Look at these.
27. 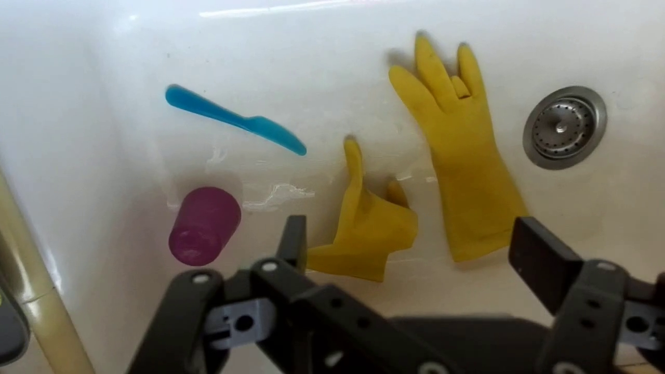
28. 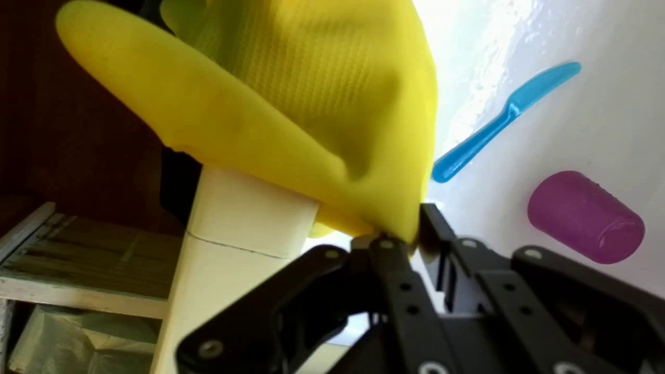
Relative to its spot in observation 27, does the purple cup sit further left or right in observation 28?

Right.

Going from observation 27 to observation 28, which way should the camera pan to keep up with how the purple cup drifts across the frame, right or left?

Right.

